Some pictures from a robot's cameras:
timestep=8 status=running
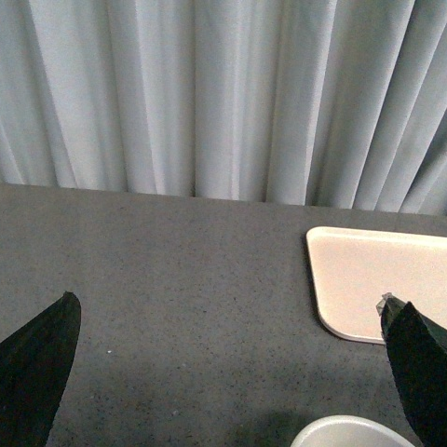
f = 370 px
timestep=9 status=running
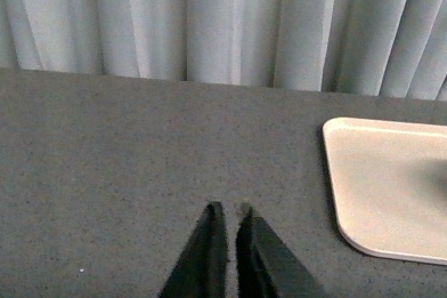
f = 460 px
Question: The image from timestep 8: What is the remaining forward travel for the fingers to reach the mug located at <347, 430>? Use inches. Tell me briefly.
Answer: Close to 2.8 inches.

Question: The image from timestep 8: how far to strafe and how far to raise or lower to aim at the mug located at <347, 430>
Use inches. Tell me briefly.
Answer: Shift it 3.8 inches to the right and 6.9 inches down.

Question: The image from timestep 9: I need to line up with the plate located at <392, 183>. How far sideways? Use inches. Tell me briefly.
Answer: 8.5 inches to the right, roughly.

